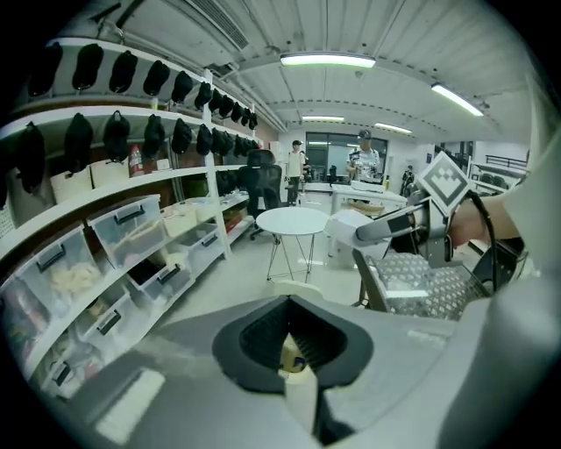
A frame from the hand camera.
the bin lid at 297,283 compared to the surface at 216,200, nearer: bin lid at 297,283
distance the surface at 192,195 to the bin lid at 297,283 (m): 1.6
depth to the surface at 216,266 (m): 1.3
